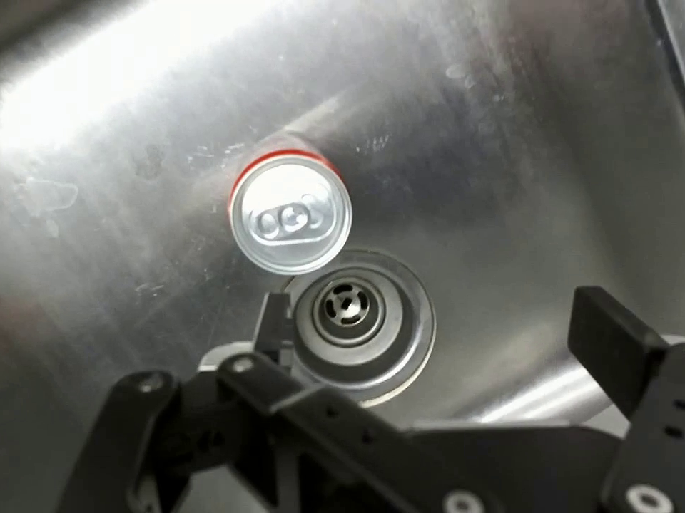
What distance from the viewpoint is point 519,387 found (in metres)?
0.384

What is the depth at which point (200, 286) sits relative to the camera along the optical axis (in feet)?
1.125

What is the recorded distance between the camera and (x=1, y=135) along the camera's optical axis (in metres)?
0.301

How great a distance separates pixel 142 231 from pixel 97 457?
262 millimetres

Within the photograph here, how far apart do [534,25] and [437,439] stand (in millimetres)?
273

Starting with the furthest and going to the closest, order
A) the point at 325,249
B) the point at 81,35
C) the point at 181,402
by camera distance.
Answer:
the point at 81,35 → the point at 325,249 → the point at 181,402

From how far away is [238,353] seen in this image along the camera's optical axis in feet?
0.386

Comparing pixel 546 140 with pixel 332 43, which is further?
pixel 546 140

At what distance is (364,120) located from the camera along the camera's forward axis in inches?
12.77

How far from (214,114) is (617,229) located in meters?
0.254

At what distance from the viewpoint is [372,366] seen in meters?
0.394

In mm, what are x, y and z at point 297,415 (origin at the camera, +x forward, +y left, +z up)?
(89, 8, -27)

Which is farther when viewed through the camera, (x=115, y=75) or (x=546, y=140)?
(x=546, y=140)

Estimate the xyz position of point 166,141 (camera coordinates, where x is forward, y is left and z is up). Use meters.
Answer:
(0.314, 0.107, 0.070)

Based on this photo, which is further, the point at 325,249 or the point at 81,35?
the point at 81,35

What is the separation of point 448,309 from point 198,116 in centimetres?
21.1

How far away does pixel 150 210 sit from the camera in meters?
0.325

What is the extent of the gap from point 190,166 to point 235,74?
0.062 meters

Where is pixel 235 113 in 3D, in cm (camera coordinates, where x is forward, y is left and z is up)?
(31.5, 6.5, 8.7)

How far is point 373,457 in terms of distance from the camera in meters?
0.079

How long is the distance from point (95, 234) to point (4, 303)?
0.235 feet

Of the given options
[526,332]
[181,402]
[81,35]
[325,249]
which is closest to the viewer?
[181,402]

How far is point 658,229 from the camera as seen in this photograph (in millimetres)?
282
